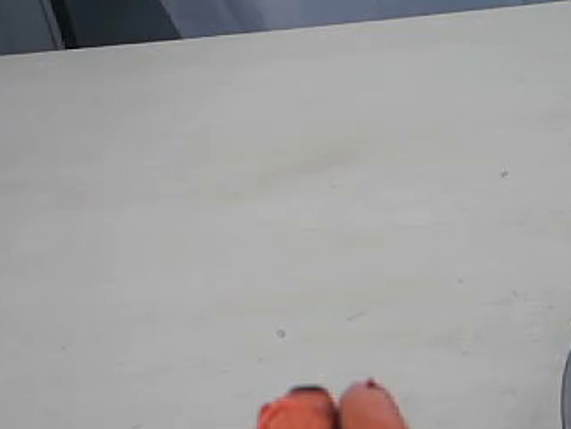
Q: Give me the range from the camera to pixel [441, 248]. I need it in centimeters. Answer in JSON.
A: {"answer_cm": 44.3}
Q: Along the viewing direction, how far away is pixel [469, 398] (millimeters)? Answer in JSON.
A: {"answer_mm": 355}
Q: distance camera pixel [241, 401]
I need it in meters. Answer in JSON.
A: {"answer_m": 0.370}
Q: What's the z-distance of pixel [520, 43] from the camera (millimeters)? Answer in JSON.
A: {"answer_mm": 637}
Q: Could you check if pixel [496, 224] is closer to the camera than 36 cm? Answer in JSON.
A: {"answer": false}
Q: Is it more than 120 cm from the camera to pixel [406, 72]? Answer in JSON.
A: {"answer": false}
